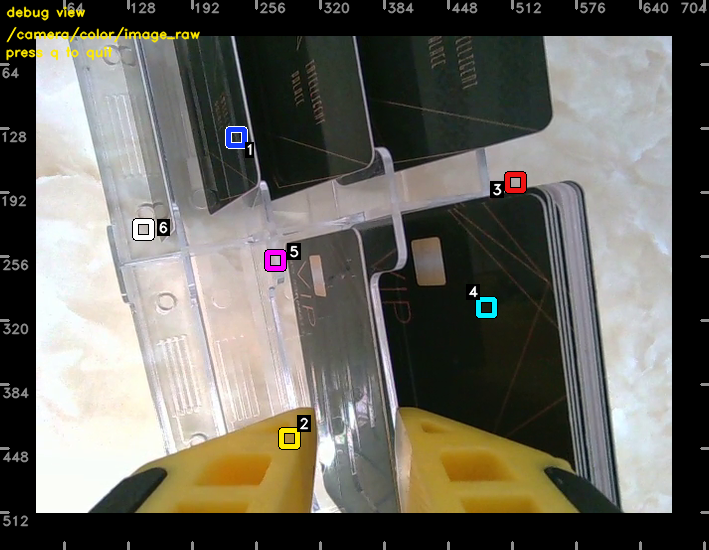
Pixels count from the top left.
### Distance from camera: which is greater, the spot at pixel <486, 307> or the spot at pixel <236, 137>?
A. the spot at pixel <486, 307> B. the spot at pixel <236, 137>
B. the spot at pixel <236, 137>

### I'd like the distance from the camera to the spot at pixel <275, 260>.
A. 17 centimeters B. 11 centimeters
A. 17 centimeters

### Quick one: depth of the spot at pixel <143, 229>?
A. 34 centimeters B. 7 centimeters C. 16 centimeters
C. 16 centimeters

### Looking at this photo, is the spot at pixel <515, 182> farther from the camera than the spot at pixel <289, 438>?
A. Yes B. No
A. Yes

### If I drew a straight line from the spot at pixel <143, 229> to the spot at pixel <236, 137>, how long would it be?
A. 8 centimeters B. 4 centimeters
A. 8 centimeters

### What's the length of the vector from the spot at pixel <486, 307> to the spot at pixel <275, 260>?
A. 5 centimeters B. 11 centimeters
B. 11 centimeters

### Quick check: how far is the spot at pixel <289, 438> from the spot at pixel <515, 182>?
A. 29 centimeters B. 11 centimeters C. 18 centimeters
C. 18 centimeters

